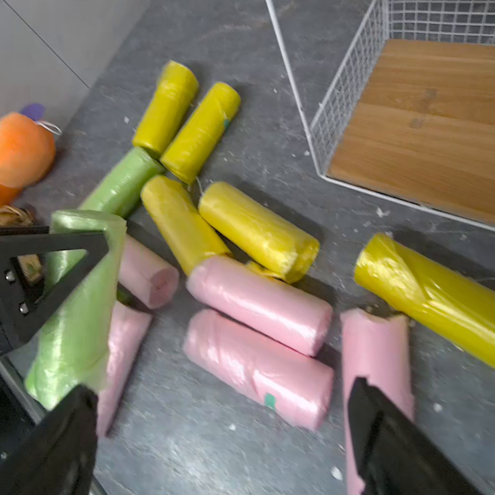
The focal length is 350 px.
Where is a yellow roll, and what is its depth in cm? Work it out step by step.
Pixel: (448, 303)
Endpoints: (434, 331), (463, 275)
Span in pixels = sqrt((463 - 434)^2 + (331 - 275)^2) = 63 px
True span ≈ 4.7 cm
Depth = focal length * true span / span in pixels = 350 * 4.7 / 63 = 26.1 cm
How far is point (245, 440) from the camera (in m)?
0.330
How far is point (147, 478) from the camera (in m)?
0.351
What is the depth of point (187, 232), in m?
0.401
